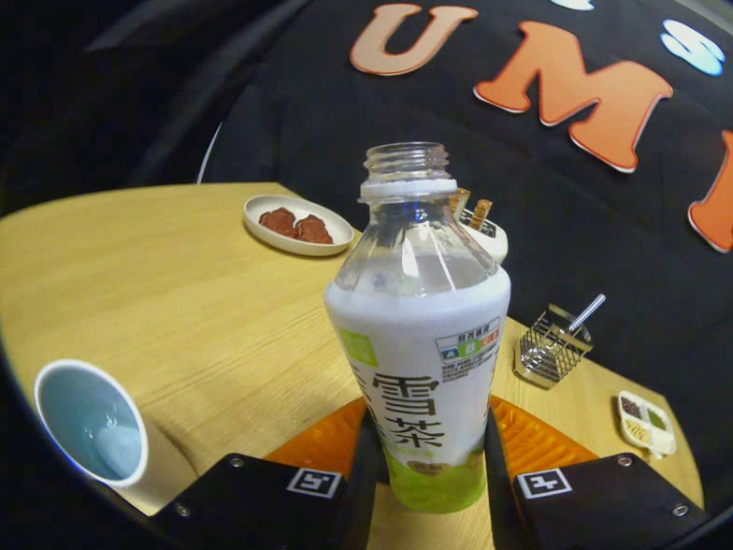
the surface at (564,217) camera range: 17 in
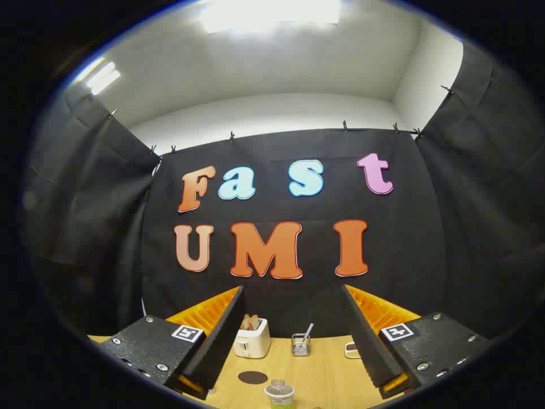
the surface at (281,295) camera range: 29 in
